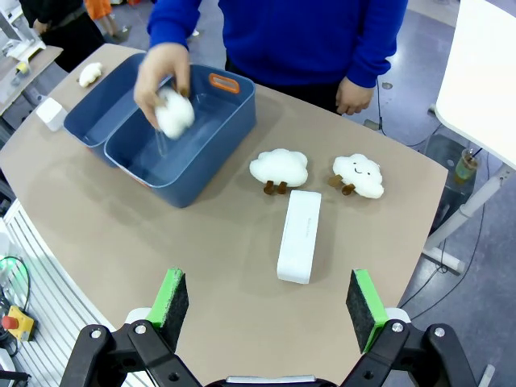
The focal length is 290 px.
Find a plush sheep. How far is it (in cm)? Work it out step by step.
Location: (278, 167)
Edge pixels: (251, 173), (306, 169)
Size in pixels = √((306 - 251)² + (173 - 169)²) = 55 px
True size ≈ 9.8 cm
Depth = focal length × true size / size in pixels = 290 × 9.8 / 55 = 51.7 cm
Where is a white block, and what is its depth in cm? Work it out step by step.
Location: (300, 230)
Edge pixels: (292, 281), (306, 191)
Size in pixels = √((306 - 292)² + (281 - 191)²) = 91 px
True size ≈ 13.6 cm
Depth = focal length × true size / size in pixels = 290 × 13.6 / 91 = 43.3 cm
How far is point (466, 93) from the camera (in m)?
0.605
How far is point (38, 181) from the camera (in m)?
0.624
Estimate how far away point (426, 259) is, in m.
1.241
